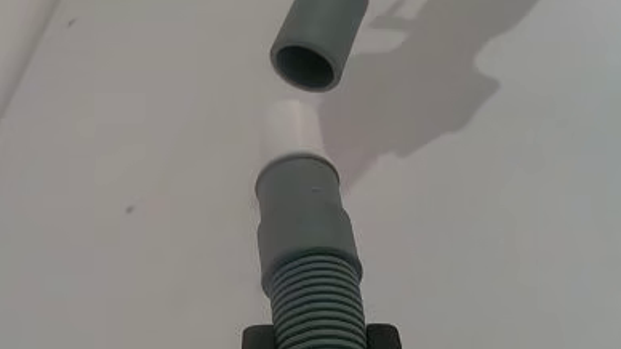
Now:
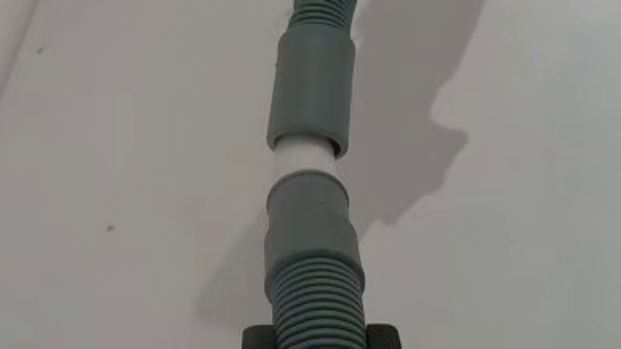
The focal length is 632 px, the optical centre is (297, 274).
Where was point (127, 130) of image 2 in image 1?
[158, 109]
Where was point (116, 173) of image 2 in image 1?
[144, 152]
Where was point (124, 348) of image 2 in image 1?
[141, 333]
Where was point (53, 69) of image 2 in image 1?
[85, 42]
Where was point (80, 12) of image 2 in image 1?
out of view
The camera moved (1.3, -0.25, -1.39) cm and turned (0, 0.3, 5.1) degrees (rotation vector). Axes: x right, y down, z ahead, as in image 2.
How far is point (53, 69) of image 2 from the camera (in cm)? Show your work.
Match in image 1: (85, 42)
Lens distortion: small
Without the rotation = (85, 42) rotated by (0, -0.3, -5.1) degrees = (61, 62)
Parallax in x = 61 - 53 = 8 px, too small to triangulate
Depth by eye ≈ 53.7 cm
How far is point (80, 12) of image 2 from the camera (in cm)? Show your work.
Match in image 1: out of view, so can't triangulate
Depth by eye ≈ 60.3 cm
